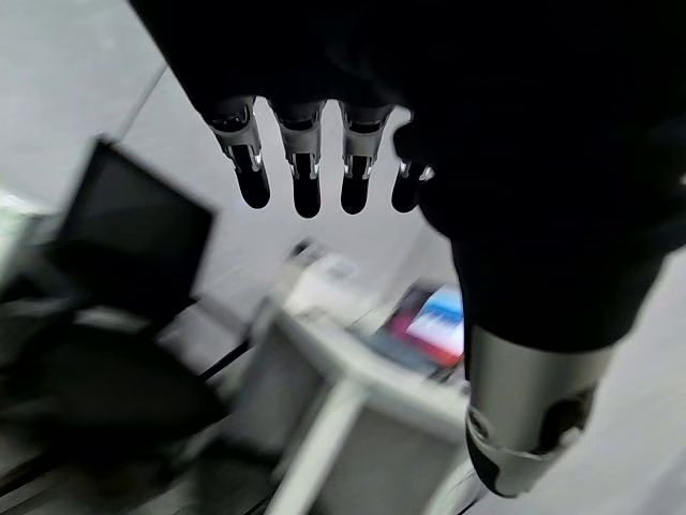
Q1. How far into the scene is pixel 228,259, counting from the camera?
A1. 127.6 centimetres

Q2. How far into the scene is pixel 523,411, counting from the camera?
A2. 7.8 centimetres

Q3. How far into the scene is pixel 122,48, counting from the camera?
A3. 107.3 centimetres

